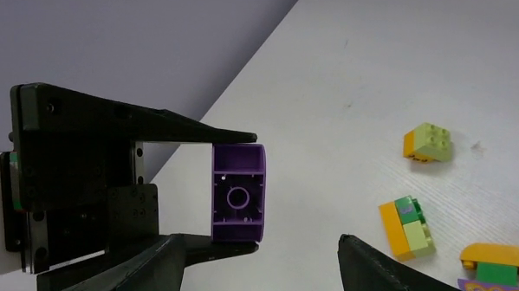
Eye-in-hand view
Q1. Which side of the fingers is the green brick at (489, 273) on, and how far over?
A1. Right by 21.8 cm.

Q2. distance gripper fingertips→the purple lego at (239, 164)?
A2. 7.0 cm.

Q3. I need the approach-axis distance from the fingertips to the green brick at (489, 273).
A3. 7.3 cm.

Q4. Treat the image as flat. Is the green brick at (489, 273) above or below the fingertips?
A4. Below.

